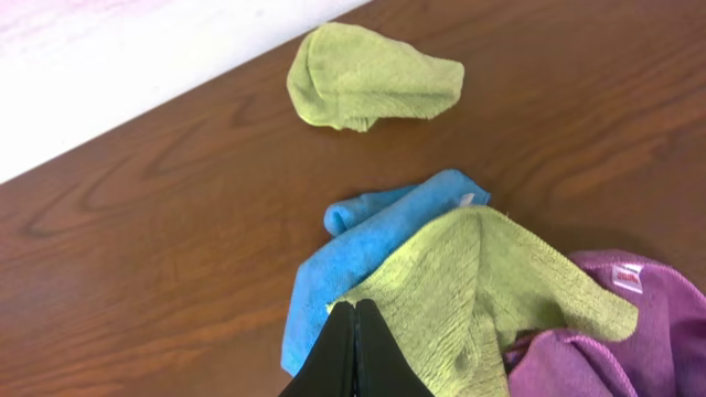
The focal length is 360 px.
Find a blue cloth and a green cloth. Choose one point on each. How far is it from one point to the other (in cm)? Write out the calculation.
Blue cloth: pixel (376, 220), depth ≈ 31.0 cm
Green cloth: pixel (364, 78), depth ≈ 37.7 cm
Gap across the image ≈ 14.4 cm
Depth gap = 37.7 − 31.0 = 6.7 cm
Straight-line distance = √(gap across the image² + depth gap²) = √(14.4² + 6.7²) = 15.9 cm
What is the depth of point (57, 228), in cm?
47.3
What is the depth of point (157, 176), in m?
0.46
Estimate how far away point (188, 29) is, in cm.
44.4
